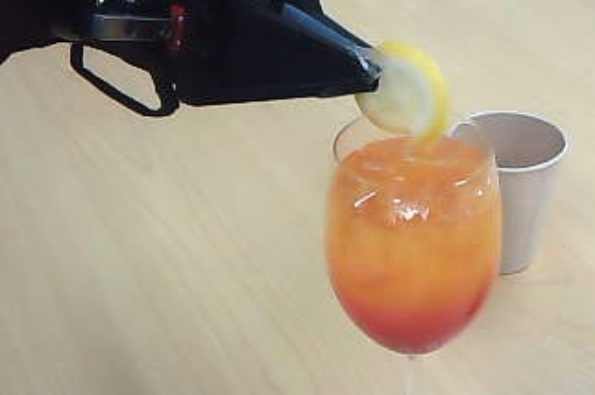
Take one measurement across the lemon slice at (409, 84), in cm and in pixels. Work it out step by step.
True size ~ 3.7 cm
Edge pixels: (394, 132), (421, 50)
Size in pixels = sqrt((421 - 394)**2 + (132 - 50)**2) = 86 px
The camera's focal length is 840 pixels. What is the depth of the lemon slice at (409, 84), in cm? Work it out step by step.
Depth = focal length * true size / size in pixels = 840 * 3.7 / 86 = 36.1 cm
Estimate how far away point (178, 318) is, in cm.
54.7
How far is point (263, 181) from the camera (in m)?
0.671
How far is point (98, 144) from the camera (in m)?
0.718
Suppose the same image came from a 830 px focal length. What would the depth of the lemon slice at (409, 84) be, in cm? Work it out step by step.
Depth = focal length * true size / size in pixels = 830 * 3.7 / 86 = 35.7 cm
